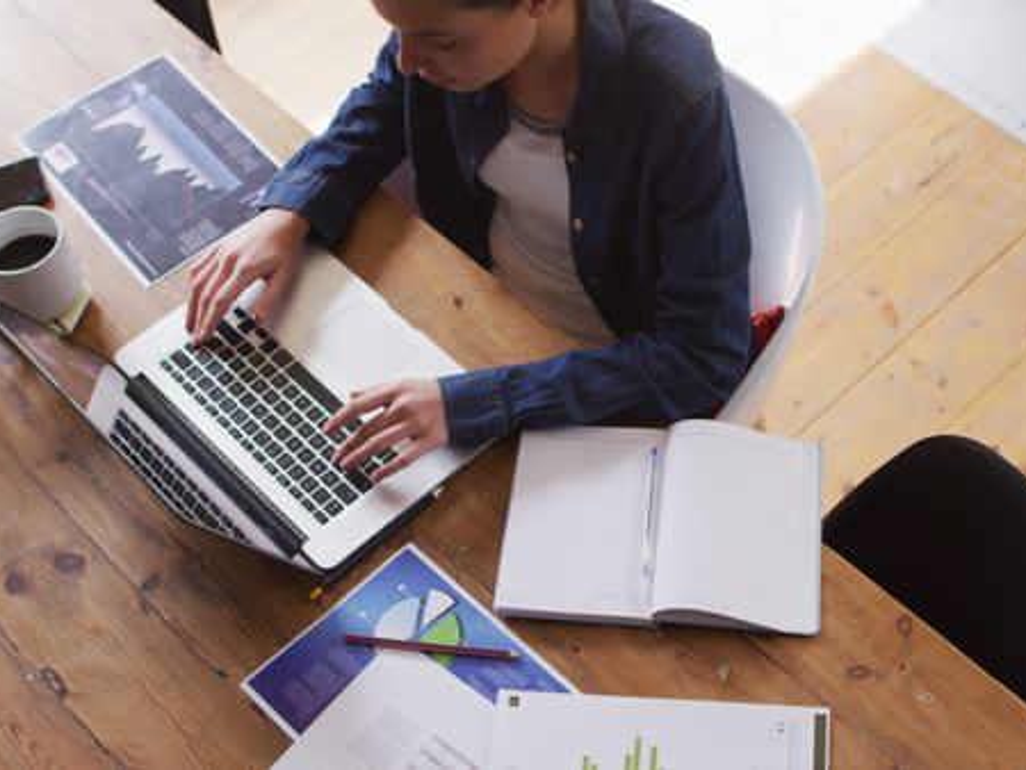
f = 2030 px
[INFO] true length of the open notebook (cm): 31
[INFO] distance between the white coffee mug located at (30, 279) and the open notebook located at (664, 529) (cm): 70
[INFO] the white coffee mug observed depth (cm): 208
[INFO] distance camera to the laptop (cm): 208
